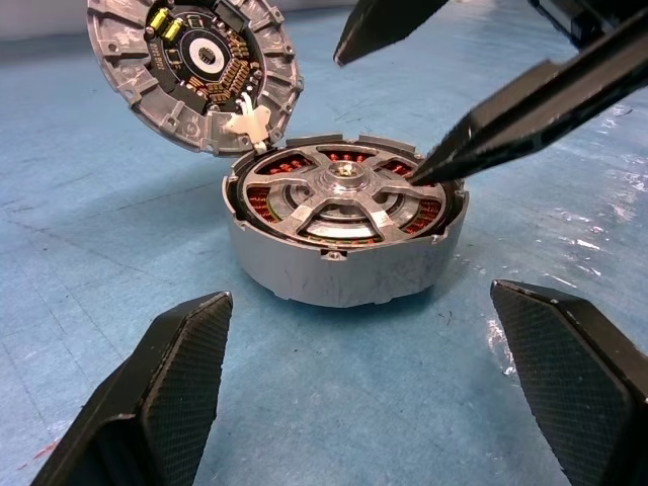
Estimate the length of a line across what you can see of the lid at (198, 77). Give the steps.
Actual size ≈ 8.3 cm
Edge pixels: (106, 77), (301, 77)
Size in the image = 301 − 106 = 195 px
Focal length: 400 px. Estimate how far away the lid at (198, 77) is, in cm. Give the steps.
Distance from the camera = focal length × actual size / size in the image = 400 × 8.3 / 195 = 17.0 cm
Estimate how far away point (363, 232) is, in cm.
13.8
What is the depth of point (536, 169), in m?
0.236
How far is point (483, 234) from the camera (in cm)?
18.4
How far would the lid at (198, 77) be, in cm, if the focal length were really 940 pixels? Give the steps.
Distance from the camera = focal length × actual size / size in the image = 940 × 8.3 / 195 = 40.0 cm
